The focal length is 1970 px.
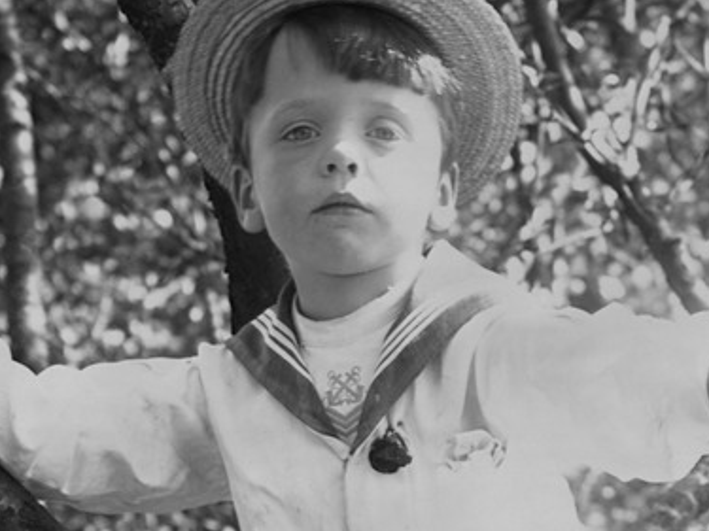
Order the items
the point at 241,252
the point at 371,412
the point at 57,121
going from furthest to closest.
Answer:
the point at 57,121
the point at 241,252
the point at 371,412

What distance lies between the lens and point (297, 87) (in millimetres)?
2596

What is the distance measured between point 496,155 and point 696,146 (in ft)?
9.75

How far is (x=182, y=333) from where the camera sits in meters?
5.60

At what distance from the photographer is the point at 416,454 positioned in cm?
247

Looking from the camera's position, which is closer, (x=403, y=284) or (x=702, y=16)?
(x=403, y=284)

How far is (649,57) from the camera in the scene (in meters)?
4.41

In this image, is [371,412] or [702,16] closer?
[371,412]

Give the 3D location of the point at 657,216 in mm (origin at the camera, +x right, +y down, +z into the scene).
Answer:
(643, -105, 4212)

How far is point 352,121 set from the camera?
2.55 metres

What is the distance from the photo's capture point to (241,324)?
10.4ft

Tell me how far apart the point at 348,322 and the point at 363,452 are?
8.5 inches

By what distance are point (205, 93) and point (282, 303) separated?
355 millimetres

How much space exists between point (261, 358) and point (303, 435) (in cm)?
13

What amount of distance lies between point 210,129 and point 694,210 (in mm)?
3256

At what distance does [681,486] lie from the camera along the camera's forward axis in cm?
394

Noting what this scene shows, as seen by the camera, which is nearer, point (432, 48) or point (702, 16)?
point (432, 48)

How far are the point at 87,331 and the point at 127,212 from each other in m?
0.37

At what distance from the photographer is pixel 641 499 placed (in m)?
4.88

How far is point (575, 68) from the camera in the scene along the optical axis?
511cm

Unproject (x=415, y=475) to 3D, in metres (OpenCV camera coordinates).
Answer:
(0.07, 0.26, 2.44)

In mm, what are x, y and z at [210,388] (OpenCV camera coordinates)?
(-195, 167, 2675)

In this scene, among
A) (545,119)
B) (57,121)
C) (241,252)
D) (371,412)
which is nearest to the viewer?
(371,412)
